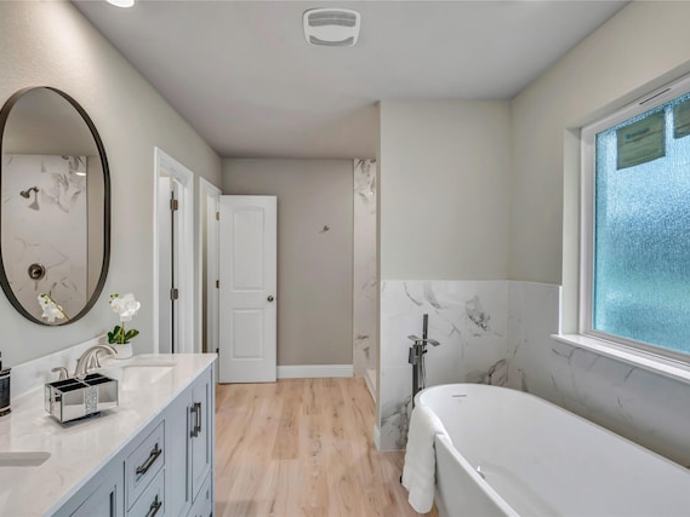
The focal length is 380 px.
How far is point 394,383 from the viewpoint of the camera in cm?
277

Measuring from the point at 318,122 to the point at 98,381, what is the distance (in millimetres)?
2597

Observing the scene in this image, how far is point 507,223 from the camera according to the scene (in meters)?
2.84

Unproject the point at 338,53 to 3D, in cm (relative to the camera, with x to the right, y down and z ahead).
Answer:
(-3, -115, 214)

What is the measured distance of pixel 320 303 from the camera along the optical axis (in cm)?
445

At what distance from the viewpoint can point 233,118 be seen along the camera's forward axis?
3100mm

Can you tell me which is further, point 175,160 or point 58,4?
point 175,160

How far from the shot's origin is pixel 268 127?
3342 mm

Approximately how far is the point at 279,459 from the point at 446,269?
5.90 feet

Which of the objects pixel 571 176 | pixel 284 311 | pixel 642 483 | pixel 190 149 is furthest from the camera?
pixel 284 311

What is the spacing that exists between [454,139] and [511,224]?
2.47 ft

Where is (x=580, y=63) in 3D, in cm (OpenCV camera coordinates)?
(127, -106, 208)

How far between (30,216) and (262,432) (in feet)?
7.64

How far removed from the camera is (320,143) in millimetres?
3818

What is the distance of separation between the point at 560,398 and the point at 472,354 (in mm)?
687

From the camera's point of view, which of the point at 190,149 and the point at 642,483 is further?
the point at 190,149

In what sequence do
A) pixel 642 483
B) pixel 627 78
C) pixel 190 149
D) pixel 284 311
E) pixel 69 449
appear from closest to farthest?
pixel 69 449, pixel 642 483, pixel 627 78, pixel 190 149, pixel 284 311

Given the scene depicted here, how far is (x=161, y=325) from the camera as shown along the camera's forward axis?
336 centimetres

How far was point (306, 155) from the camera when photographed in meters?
4.27

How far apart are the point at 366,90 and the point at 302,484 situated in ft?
8.53

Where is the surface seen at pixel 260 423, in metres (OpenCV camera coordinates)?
(-0.72, 1.40, 3.24)

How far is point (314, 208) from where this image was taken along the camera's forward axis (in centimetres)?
445

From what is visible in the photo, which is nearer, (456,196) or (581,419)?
(581,419)
